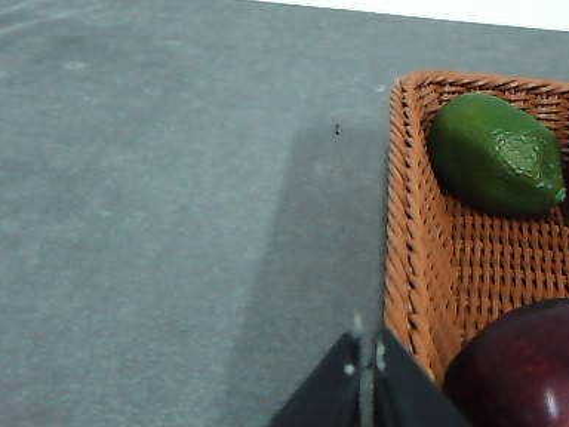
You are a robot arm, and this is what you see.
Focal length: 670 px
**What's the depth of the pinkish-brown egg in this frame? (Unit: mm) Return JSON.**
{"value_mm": null}

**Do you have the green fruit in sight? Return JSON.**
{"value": true}

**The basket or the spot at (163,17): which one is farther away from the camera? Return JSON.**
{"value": "spot at (163,17)"}

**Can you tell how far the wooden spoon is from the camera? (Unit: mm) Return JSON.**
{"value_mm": null}

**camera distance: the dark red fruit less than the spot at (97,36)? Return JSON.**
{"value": true}

